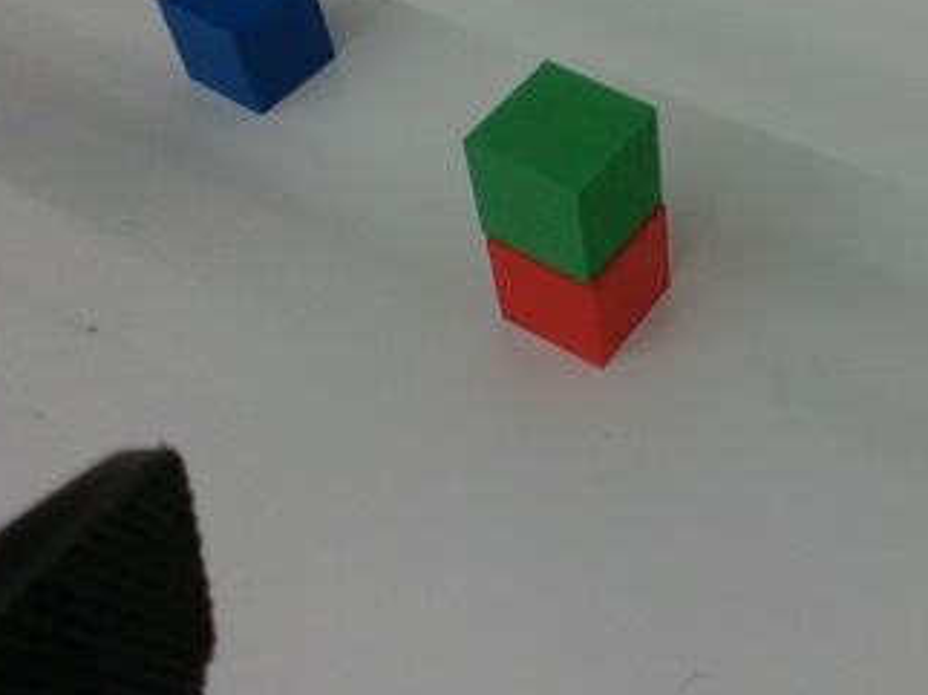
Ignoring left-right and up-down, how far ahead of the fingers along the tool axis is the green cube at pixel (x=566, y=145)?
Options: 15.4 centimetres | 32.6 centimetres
32.6 centimetres
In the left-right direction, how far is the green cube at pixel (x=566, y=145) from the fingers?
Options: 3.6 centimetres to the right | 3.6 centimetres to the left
3.6 centimetres to the left
